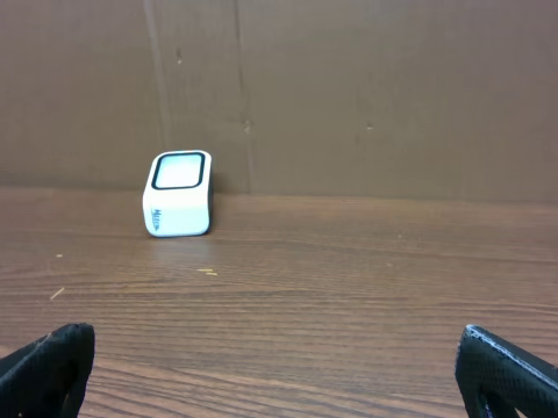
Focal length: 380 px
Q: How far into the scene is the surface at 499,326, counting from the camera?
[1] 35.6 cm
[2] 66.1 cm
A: 1
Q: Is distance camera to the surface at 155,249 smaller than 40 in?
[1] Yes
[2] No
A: 1
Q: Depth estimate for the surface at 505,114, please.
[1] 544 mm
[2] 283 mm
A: 1
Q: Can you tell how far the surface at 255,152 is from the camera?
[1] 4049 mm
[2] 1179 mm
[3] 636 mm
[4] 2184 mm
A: 3
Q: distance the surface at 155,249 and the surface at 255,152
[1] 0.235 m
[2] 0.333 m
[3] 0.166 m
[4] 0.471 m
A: 1
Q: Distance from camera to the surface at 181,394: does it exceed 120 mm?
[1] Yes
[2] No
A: 1
